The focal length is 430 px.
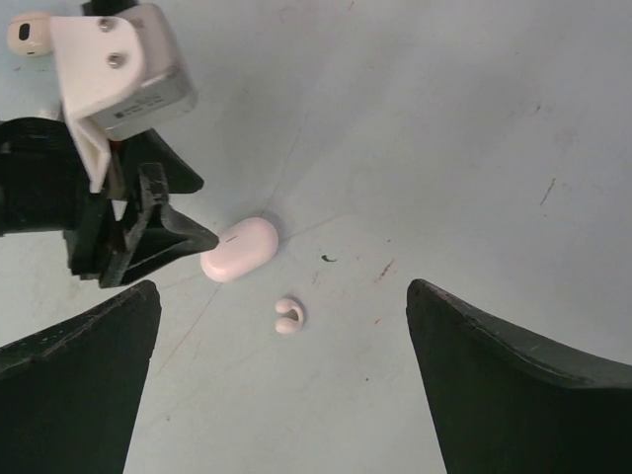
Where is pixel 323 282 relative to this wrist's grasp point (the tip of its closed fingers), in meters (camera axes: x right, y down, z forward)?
(0.018, 0.019, 0.199)

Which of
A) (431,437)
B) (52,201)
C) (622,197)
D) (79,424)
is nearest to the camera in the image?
(79,424)

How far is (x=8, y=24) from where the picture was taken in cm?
44.1

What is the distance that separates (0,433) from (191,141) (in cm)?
35.2

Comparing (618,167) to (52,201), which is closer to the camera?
(52,201)

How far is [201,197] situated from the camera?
1.228 feet

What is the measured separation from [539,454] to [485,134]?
327 mm

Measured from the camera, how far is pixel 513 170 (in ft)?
1.16

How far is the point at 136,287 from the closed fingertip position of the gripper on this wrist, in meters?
0.05

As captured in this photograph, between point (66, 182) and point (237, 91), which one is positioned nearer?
point (66, 182)

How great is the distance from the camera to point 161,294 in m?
0.36

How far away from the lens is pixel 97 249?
231mm

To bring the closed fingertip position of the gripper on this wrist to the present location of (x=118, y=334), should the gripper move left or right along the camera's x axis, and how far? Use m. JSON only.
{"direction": "left", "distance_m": 0.040}

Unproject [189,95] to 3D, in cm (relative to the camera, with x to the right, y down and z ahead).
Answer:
(-5.2, -5.8, 17.1)

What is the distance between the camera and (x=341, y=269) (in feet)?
1.14

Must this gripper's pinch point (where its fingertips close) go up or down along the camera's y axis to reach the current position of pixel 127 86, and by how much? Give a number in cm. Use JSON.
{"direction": "up", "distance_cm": 7.3}

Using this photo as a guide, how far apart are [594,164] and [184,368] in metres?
0.37

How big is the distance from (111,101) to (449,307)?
136 millimetres

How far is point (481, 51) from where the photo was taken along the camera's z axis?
0.38 m

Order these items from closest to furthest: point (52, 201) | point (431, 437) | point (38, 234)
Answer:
point (52, 201) < point (431, 437) < point (38, 234)

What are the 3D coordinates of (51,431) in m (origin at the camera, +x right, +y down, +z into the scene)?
(-0.051, 0.037, 0.077)

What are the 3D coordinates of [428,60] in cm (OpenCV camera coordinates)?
(9.8, -15.5, 38.1)

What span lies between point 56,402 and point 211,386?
0.28 m

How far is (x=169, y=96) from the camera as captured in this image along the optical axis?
0.537 ft

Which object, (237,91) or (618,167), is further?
(237,91)

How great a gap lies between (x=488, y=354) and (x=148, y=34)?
0.15m

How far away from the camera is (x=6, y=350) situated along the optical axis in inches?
3.33
